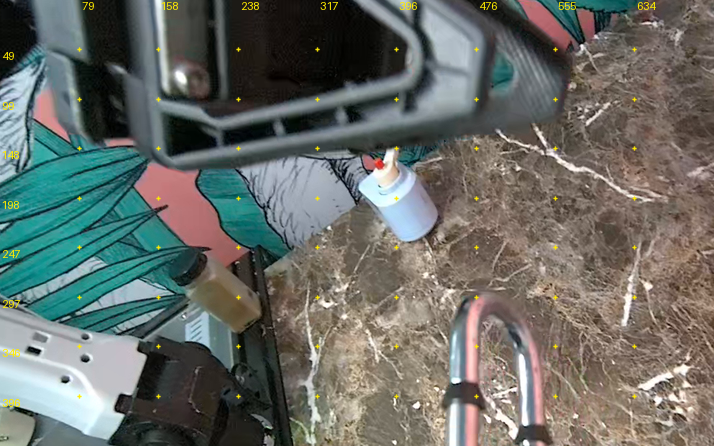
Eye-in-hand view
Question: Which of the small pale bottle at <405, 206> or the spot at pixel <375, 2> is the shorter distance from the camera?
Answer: the spot at pixel <375, 2>

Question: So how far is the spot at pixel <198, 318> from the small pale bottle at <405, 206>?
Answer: approx. 34.9 cm

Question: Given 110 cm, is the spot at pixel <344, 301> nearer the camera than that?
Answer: yes

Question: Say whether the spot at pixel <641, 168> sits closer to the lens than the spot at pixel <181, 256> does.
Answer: yes

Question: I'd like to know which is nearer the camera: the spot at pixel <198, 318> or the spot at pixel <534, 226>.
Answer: the spot at pixel <534, 226>

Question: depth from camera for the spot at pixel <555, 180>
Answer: approx. 51.3 cm

